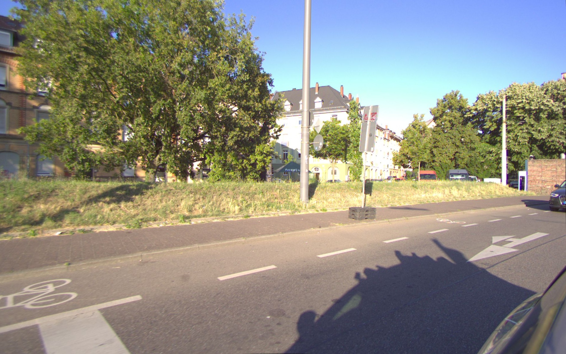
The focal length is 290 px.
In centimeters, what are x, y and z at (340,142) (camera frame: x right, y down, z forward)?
(645, -321, 3082)

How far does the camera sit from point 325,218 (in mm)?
8805

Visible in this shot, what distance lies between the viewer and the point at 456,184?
20554 millimetres

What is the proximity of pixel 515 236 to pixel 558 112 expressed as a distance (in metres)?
45.9

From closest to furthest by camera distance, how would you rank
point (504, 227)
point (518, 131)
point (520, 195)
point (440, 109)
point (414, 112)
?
1. point (504, 227)
2. point (520, 195)
3. point (518, 131)
4. point (440, 109)
5. point (414, 112)

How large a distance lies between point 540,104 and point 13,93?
57.8 metres

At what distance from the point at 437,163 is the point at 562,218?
39650mm

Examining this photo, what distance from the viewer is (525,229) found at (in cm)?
806

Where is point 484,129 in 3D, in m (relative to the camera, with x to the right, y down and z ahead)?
(33.17, -6.79, 47.27)

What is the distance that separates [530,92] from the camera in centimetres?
3950

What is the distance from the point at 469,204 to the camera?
1376cm

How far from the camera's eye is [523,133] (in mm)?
39696

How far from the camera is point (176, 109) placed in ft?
46.7

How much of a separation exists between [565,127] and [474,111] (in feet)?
34.2

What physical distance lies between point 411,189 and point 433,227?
881 cm

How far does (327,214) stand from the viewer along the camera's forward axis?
31.2 ft

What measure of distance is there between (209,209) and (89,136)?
34.0 feet

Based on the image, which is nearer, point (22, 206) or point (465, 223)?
point (22, 206)

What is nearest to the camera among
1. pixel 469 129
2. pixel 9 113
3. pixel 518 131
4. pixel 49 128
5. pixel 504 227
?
pixel 504 227

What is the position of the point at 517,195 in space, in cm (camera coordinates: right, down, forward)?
(1752, 151, 2153)

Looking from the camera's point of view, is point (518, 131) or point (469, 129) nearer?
point (518, 131)

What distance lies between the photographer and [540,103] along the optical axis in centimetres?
3840

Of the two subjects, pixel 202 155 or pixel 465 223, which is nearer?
pixel 465 223
